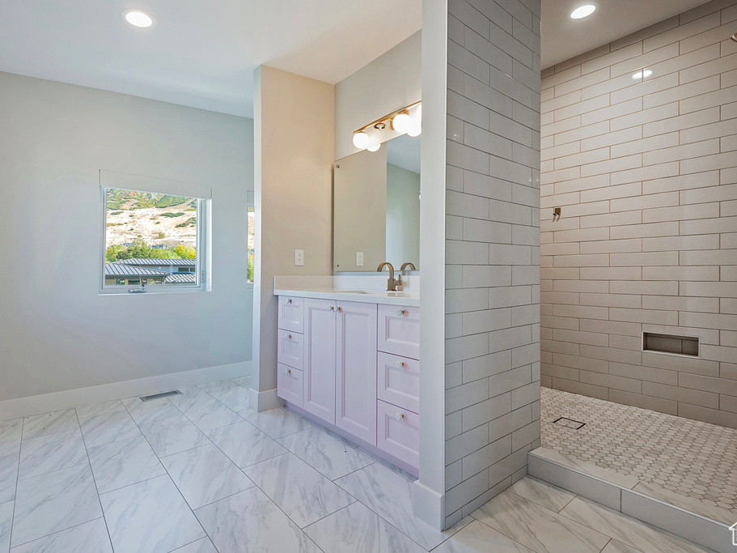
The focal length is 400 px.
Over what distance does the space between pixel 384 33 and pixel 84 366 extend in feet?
10.6

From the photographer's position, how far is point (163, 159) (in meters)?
3.38

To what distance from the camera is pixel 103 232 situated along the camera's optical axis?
10.4 feet

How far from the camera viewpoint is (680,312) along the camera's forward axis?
2512 mm

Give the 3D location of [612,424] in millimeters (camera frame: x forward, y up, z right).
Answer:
(2419, -864, 1420)

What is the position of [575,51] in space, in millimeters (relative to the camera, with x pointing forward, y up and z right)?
(2863, 1560, 1430)

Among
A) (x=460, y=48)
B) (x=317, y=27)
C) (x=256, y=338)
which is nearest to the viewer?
(x=460, y=48)

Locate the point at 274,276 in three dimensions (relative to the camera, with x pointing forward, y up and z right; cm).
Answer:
(295, 0, -70)

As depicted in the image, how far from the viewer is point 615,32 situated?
264 cm

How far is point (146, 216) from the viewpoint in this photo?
133 inches

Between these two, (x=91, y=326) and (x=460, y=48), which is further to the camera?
(x=91, y=326)

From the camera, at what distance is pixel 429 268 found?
1.66m

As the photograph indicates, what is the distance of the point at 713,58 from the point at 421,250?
2179mm

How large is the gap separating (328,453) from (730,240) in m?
2.51

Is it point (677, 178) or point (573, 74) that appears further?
point (573, 74)

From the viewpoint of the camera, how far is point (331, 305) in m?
2.42

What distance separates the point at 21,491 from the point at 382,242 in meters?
2.33

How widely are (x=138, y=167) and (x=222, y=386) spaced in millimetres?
1996

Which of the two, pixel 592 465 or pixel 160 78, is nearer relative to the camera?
pixel 592 465

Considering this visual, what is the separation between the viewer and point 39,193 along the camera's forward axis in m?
2.85

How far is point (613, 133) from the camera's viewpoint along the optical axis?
2769 mm

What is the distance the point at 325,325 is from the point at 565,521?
4.94ft

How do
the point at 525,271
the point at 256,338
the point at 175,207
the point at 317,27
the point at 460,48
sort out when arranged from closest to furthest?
the point at 460,48, the point at 525,271, the point at 317,27, the point at 256,338, the point at 175,207
